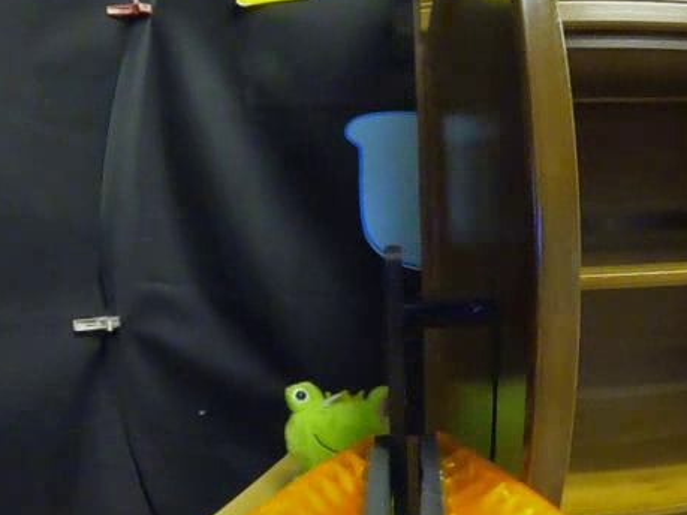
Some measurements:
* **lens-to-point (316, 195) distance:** 0.897 m
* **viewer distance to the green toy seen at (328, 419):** 0.535 m
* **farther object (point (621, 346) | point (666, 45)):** Point (621, 346)
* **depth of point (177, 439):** 0.956 m
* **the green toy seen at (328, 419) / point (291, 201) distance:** 0.508 m
